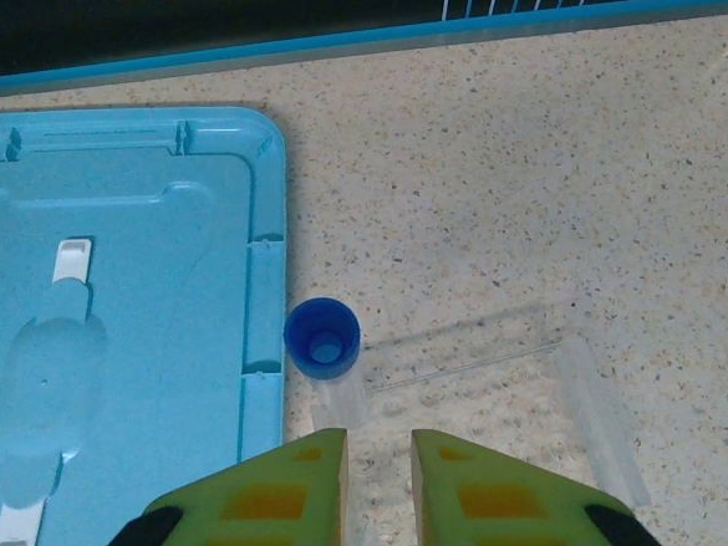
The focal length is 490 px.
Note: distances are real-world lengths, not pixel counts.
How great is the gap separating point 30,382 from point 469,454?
25.9cm

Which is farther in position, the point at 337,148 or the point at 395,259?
the point at 337,148

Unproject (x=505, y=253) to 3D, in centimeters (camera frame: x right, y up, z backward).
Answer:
(8.3, 1.2, -28.3)

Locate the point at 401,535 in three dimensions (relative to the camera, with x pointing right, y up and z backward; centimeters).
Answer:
(1.8, -12.4, -22.8)

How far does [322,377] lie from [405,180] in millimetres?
219

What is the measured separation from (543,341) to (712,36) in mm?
274

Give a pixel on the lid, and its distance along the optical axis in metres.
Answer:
(125,255), 0.280 metres

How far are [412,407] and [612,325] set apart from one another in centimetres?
12.1

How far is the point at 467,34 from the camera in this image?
1.198ft

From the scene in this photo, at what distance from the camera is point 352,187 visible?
301 mm

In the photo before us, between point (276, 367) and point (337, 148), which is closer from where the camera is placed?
point (276, 367)

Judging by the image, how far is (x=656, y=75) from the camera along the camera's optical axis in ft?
1.091

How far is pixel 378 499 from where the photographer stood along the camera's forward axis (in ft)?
0.768

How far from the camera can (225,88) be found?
0.331 m

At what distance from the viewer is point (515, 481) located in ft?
0.228

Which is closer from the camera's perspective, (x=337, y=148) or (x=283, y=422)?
(x=283, y=422)

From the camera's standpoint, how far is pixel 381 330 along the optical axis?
266 millimetres

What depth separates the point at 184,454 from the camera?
0.239 meters
